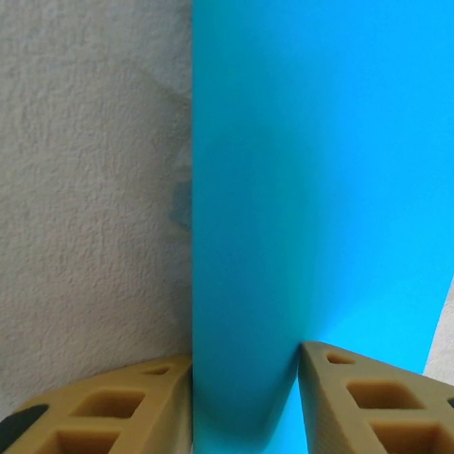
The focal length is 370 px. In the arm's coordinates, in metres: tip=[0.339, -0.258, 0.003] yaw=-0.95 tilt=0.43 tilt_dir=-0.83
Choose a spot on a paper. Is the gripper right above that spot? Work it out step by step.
Paper: at (347, 189)
Spot straight below the gripper: (242, 359)
Gap right in the picture ≈ 0.024 m
Gap up in the picture ≈ 0.043 m
Picture right, in the arm's axes = (cos(yaw), sin(yaw)) = (cos(-0.95), sin(-0.95)) = (0.582, -0.813)
Picture up, in the arm's axes = (-sin(yaw), cos(yaw)) = (0.813, 0.582)
Move = gap right · picture right + gap up · picture up = 0.024 · (0.582, -0.813) + 0.043 · (0.813, 0.582) = (0.049, 0.006) m
New position = tip + move = (0.339, -0.258) + (0.049, 0.006) = (0.388, -0.252) m
Length of the move = √(0.049² + 0.006²) = 0.049 m
Lined up (within 0.02 m)? 0.049 ≥ 0.02, so no
